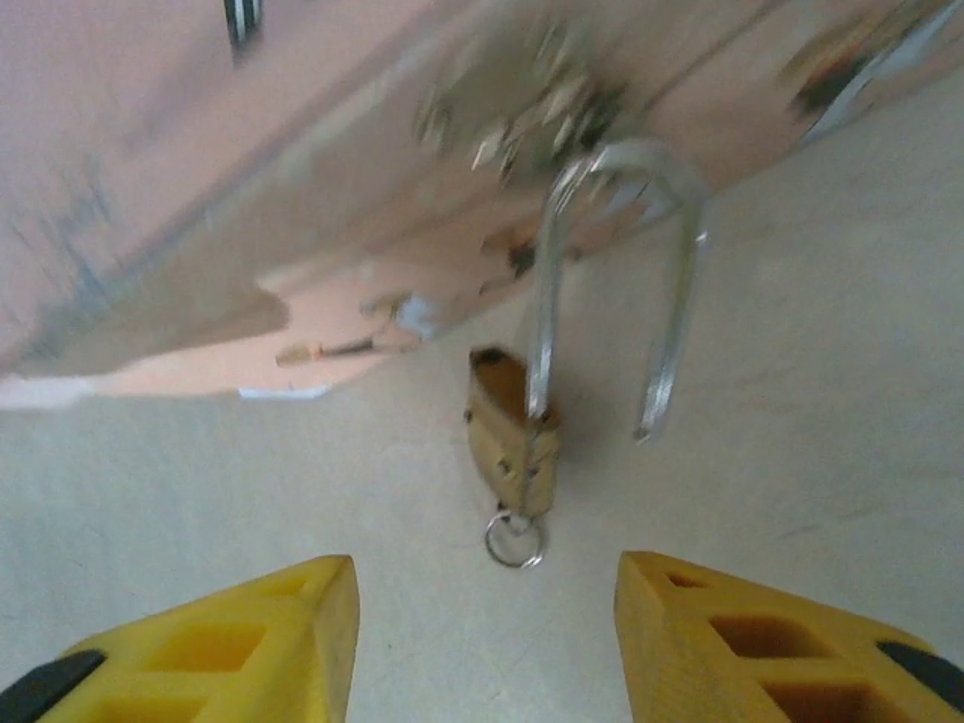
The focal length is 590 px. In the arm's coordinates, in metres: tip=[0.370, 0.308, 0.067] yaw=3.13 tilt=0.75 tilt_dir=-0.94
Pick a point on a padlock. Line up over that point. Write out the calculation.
Padlock: at (512, 437)
Going straight down, the gripper lands at: (592, 536)
Error right in the picture ≈ -0.006 m
Error up in the picture ≈ 0.023 m
Picture right, in the arm's axes = (cos(yaw), sin(yaw)) = (cos(3.13), sin(3.13)) = (-1.000, 0.012)
Picture up, in the arm's axes = (-sin(yaw), cos(yaw)) = (-0.012, -1.000)
Move = error right × picture right + error up × picture up = -0.006 × (-1.000, 0.012) + 0.023 × (-0.012, -1.000) = (0.006, -0.023) m
Goal = tip + move = (0.370, 0.308) + (0.006, -0.023) = (0.376, 0.285) m
Distance to move = √(0.006² + (-0.023)²) = 0.024 m
Lined up already (within 0.02 m)? 0.024 ≥ 0.02, so no
